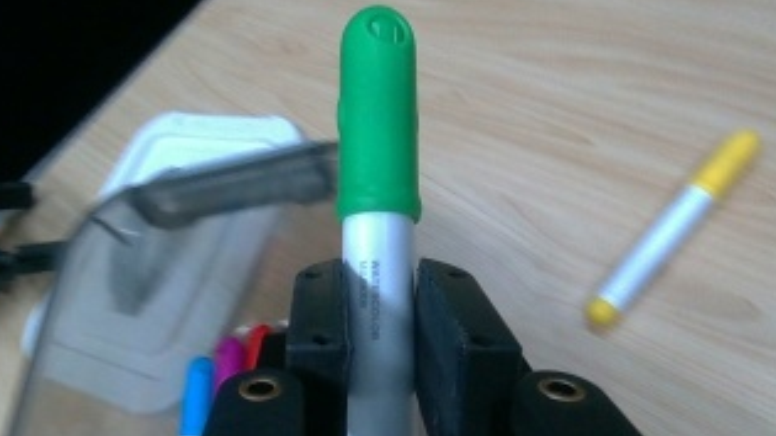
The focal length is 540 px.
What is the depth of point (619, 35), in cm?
35.5
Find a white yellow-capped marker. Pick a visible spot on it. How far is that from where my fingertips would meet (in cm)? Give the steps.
Where the fingertips would meet: pixel (368, 323), depth ~ 11.2 cm
White yellow-capped marker: pixel (725, 166), depth ~ 27.9 cm
Ahead = object depth - fingertip depth = 27.9 - 11.2 = 16.7 cm
Right of the fingertips ~ 20.2 cm
Down from the fingertips ~ -7.1 cm
Straight-line distance = sqrt(ahead**2 + right**2 + down**2) = sqrt(16.7**2 + 20.2**2 + (-7.1)**2) = 27.2 cm
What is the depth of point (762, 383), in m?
0.245
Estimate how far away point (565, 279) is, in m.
0.296
